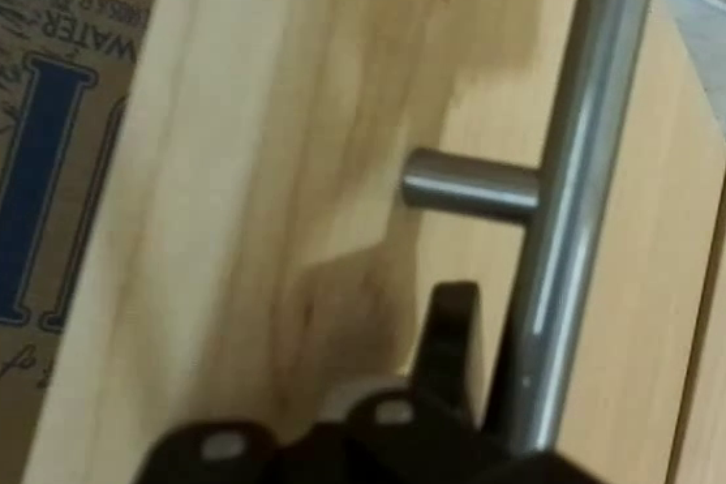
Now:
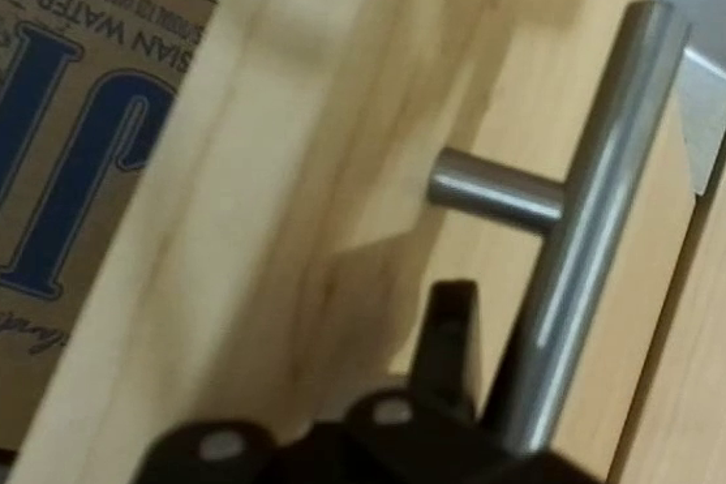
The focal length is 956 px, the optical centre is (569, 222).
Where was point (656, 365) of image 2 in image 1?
[706, 319]
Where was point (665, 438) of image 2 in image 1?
[721, 390]
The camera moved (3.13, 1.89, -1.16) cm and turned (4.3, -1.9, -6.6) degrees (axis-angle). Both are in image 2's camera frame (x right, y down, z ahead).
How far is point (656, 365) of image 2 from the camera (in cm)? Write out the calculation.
Match in image 1: (706, 319)
Lens distortion: small
Corrected for the turn = (706, 319) rotated by (-4.3, 1.9, 6.6) degrees = (724, 410)
Shift in x = 724 − 656 = 68 px
Pixels from centre = 724 − 569 = 155 px
Depth = (focal length × move right − pixels from centre × move ahead) / shift = (956 × 3.13 − 155 × (-1.16)) / 68 = (2992.28 − (-179.8)) / 68 = 3172.08 / 68 = 46.6 cm
